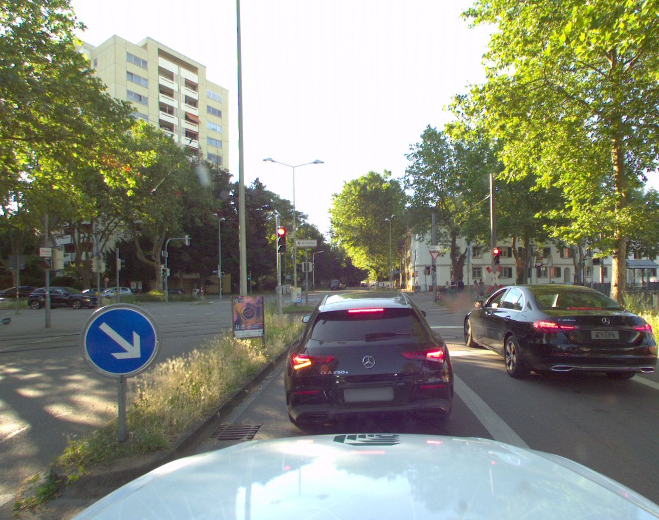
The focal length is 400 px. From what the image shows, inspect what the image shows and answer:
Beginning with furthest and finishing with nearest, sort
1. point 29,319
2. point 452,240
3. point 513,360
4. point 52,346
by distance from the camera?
point 452,240 → point 29,319 → point 52,346 → point 513,360

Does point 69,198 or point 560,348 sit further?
point 69,198

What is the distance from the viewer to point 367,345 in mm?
3654

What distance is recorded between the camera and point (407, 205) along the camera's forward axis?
156ft

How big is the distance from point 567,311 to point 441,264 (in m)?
53.4

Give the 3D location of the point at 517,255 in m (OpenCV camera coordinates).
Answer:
(22.78, -0.57, 46.44)

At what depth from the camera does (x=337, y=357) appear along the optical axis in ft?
12.2

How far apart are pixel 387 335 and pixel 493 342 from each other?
5.27 metres

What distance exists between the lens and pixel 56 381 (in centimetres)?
714

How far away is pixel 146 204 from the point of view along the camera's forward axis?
38.5 metres

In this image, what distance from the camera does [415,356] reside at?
12.1 ft

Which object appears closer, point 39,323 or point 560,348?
point 560,348

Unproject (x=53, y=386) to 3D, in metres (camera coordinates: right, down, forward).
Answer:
(-4.44, 2.05, 6.81)

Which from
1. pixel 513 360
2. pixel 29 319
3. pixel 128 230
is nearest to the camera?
pixel 513 360

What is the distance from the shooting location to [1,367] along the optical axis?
869 cm

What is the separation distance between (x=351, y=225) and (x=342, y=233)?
3.79 meters

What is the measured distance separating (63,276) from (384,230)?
155 feet

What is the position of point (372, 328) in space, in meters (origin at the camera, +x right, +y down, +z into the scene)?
(0.45, 0.68, 3.99)

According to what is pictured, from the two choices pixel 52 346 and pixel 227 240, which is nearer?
pixel 52 346

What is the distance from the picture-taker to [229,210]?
62344 millimetres

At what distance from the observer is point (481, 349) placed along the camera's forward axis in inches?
323

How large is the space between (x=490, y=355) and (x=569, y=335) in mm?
2771

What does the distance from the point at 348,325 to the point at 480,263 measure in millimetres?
56585
